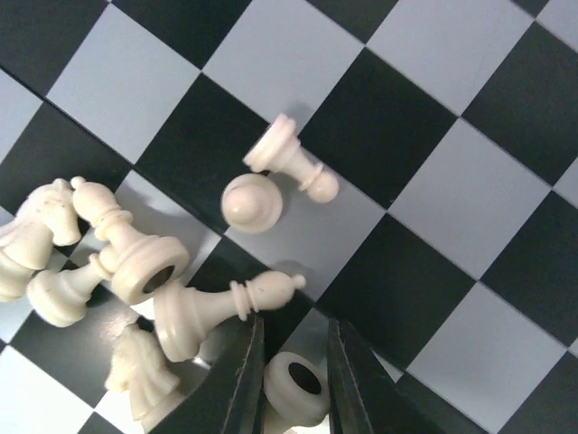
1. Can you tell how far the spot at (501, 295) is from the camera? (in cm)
Approximately 9.6 centimeters.
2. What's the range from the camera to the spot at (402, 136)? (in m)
Approximately 0.095 meters.
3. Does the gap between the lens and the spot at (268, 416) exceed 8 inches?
No.
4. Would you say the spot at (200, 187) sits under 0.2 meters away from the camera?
Yes.
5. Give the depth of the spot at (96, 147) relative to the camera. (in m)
Approximately 0.098 meters.
